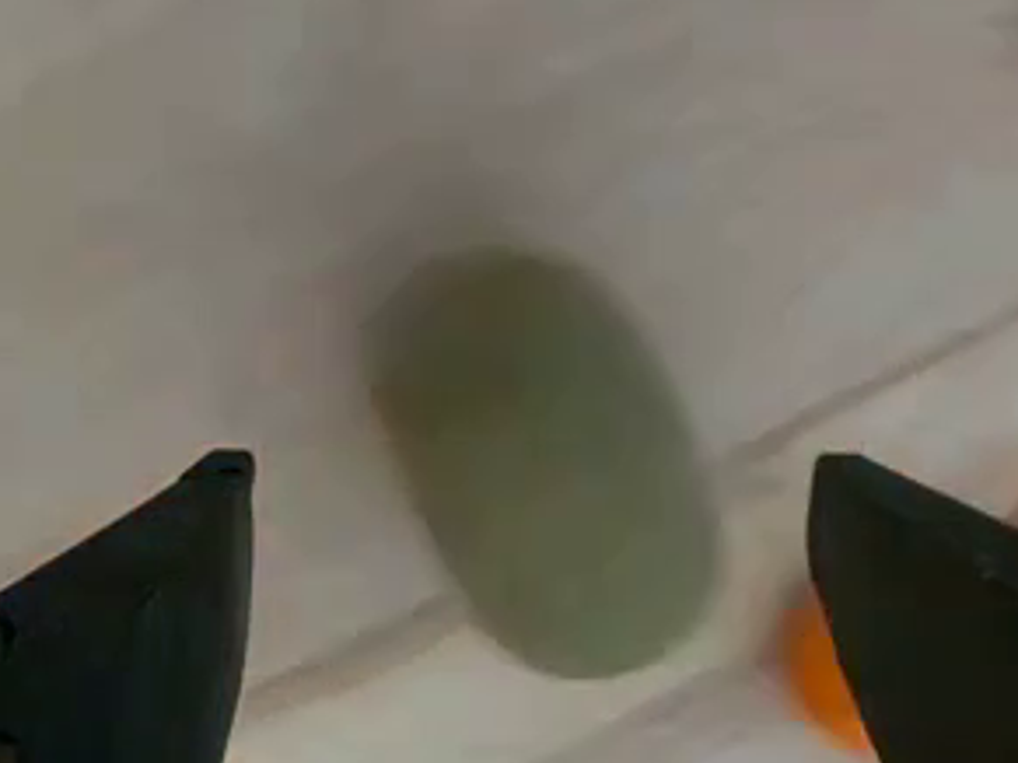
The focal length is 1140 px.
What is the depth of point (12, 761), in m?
0.059
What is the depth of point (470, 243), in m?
0.196
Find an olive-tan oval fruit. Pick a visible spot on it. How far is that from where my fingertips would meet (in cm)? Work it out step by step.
Where the fingertips would meet: at (526, 497), depth ≈ 11.0 cm
Olive-tan oval fruit: at (540, 404), depth ≈ 20.9 cm
Forward = object depth - fingertip depth = 20.9 - 11.0 = 9.9 cm
Right of the fingertips ≈ 1.2 cm
Down from the fingertips ≈ 0.0 cm
Straight-line distance = sqrt(forward^2 + right^2 + down^2) = sqrt(9.9^2 + 1.2^2 + 0.0^2) = 10.0 cm
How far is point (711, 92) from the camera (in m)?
0.196
